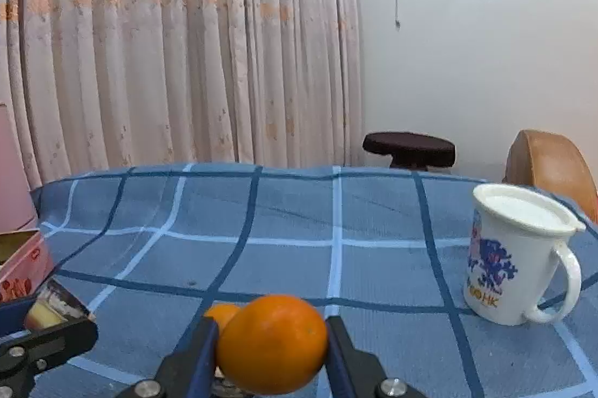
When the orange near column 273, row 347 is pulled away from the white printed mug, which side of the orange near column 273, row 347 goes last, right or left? right
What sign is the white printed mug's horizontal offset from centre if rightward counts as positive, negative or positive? positive
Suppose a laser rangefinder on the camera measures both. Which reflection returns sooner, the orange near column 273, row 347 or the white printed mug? the orange
